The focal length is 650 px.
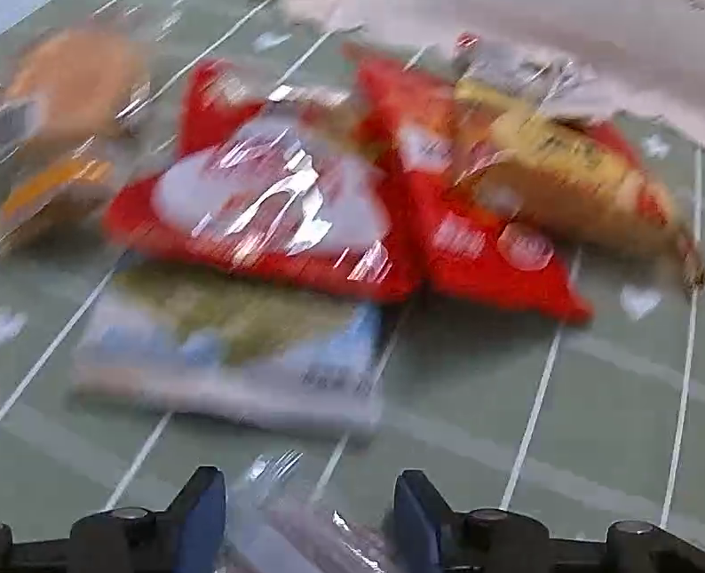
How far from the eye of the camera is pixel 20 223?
20.7 centimetres

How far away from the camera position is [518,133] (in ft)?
0.72

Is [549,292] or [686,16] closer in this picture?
[549,292]

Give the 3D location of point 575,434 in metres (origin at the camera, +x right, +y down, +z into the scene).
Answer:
(0.067, 0.043, 0.186)

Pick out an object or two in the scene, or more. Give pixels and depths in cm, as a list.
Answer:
- yellow bag [558,164]: 21.4 cm
- small pink wafer pack [313,569]: 13.5 cm
- wrapped bun [69,84]: 23.8 cm
- blue-white packet [229,360]: 18.3 cm

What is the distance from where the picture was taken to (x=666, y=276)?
0.748ft

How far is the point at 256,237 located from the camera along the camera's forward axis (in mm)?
195

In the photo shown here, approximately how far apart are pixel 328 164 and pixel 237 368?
0.07 meters

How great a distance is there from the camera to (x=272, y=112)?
224 mm

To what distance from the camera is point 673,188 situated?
0.26 meters

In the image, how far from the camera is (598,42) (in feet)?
1.01

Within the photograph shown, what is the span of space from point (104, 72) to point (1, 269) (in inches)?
3.54

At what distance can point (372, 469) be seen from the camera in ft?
0.58

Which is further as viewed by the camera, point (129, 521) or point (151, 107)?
point (151, 107)

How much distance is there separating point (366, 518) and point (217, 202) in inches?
4.05

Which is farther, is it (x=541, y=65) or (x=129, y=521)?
(x=541, y=65)

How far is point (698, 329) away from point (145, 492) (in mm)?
191

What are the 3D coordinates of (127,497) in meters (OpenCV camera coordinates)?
(-0.062, 0.058, 0.169)
